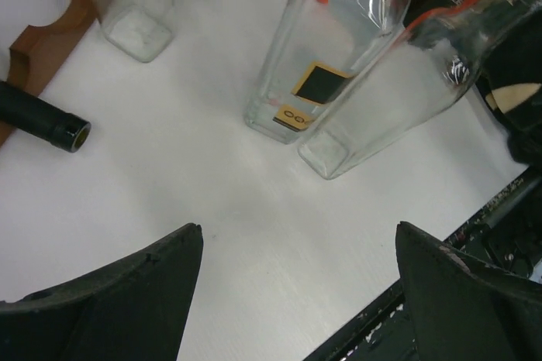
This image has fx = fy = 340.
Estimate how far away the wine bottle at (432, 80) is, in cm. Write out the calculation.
True span ≈ 5.2 cm
Edges: (394, 42), (454, 102)
Span in pixels = sqrt((454 - 394)^2 + (102 - 42)^2) = 85 px
Distance from the camera = focal length * true span / span in pixels = 340 * 5.2 / 85 = 20.8 cm
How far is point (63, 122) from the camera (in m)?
0.257
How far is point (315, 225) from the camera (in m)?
0.352
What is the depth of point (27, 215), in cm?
26.8
